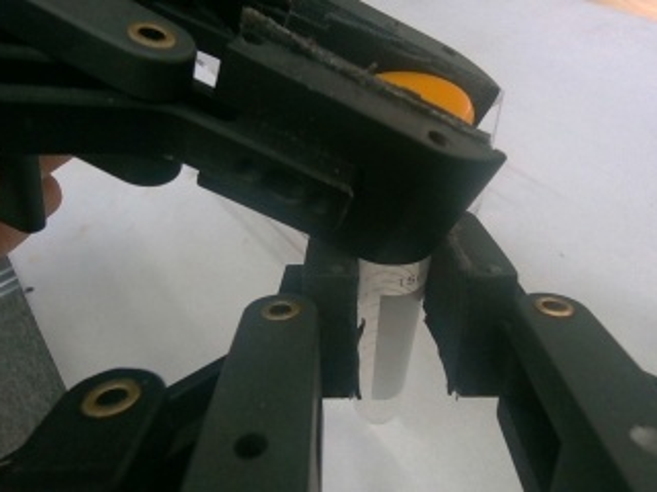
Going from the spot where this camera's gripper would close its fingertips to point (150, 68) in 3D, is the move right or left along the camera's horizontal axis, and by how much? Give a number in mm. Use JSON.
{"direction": "left", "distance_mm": 41}

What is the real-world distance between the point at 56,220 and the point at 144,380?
0.235 m

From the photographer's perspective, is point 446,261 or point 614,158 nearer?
point 446,261

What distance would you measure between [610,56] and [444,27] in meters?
0.137

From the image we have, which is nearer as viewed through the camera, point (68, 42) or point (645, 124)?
point (68, 42)

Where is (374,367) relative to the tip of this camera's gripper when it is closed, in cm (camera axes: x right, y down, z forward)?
(-0.4, 2.7, 1.2)

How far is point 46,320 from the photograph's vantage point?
8.70 inches

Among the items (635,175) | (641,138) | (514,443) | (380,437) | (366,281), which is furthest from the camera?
(641,138)

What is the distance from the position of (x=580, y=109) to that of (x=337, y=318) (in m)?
0.282

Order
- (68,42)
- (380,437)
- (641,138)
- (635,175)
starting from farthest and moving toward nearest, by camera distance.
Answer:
1. (641,138)
2. (635,175)
3. (380,437)
4. (68,42)

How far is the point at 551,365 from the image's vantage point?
2.73 inches

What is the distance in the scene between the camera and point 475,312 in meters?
0.089

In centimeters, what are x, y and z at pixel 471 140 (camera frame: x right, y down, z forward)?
(2.4, -1.8, 7.3)

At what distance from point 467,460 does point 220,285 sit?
0.443 feet

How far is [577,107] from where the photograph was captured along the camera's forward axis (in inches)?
11.50

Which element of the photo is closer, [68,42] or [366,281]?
[68,42]

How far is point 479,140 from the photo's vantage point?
7.4cm

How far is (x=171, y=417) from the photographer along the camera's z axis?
0.074 metres

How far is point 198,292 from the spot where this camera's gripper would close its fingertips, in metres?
0.138

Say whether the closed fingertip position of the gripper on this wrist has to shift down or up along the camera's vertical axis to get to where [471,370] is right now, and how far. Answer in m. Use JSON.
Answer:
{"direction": "down", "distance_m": 0.020}

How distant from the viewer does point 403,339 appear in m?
0.117

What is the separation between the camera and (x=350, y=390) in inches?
3.64

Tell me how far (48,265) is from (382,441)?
0.641 feet

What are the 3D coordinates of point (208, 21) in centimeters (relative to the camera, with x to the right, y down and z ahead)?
(-2.3, -4.4, 8.8)

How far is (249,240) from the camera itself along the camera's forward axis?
24.2 cm

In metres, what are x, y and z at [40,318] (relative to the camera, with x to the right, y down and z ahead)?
(-0.138, 0.035, 0.222)

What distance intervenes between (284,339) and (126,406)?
0.084ft
